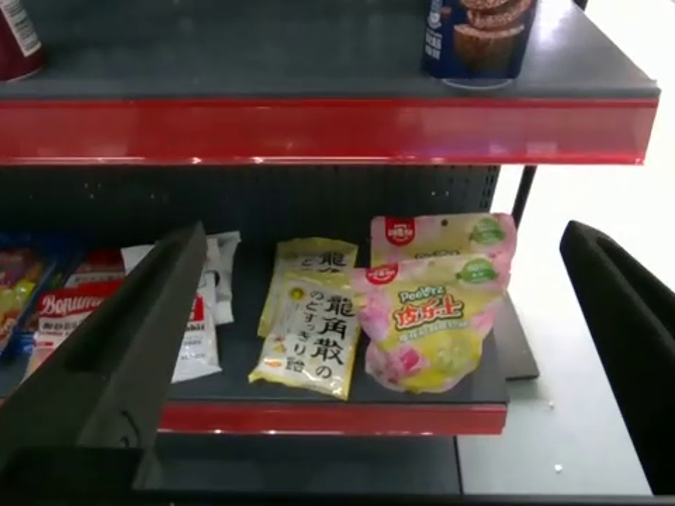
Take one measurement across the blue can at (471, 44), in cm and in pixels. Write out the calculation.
Physical span ≈ 6.1 cm
Endpoints: (423, 44), (526, 44)
Apparent span = 526 - 423 = 103 px
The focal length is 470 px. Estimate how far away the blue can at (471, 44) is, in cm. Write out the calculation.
Distance from the camera = focal length × physical span / apparent span = 470 × 6.1 / 103 = 27.8 cm
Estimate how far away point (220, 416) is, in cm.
60.5
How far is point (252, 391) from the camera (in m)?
0.605
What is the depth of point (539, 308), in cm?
136.8
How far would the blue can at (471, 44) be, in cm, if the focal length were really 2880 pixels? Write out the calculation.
Distance from the camera = focal length × physical span / apparent span = 2880 × 6.1 / 103 = 170.6 cm
